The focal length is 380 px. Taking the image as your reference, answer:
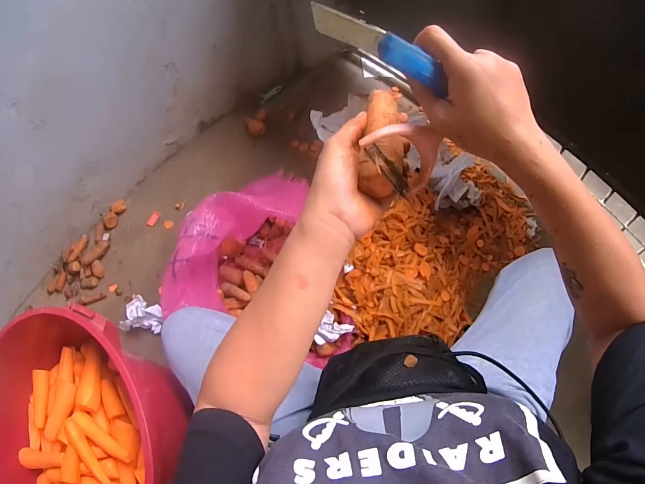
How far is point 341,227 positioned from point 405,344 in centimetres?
20.2

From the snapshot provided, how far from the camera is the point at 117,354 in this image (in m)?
0.457

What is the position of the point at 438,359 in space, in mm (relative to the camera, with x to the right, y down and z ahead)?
(139, 141, 425)

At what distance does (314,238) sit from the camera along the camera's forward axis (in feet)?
1.015

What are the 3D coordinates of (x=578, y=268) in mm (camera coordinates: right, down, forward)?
(220, 22, 271)

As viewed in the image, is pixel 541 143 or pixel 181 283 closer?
pixel 541 143

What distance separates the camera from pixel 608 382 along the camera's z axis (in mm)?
240

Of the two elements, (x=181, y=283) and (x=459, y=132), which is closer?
(x=459, y=132)

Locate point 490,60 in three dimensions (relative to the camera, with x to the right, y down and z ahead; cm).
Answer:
(12.2, -13.4, 23.6)

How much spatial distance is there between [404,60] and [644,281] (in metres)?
0.288

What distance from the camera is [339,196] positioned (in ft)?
1.011

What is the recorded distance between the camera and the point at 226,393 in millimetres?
319

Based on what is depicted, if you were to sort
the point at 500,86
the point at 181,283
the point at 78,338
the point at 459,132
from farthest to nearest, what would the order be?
the point at 181,283, the point at 78,338, the point at 459,132, the point at 500,86

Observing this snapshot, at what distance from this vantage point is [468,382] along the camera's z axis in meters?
0.405

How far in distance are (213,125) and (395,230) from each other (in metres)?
0.876

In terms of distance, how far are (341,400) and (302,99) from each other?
51.88 inches

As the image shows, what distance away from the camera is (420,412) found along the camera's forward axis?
0.932ft

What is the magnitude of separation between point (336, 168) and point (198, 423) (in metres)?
0.260

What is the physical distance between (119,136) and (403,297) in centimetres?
102.6

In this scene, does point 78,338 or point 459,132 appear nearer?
point 459,132

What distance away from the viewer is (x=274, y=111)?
1398mm

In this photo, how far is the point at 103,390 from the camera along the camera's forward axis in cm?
56.0

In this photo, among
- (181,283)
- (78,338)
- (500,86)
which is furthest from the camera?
(181,283)
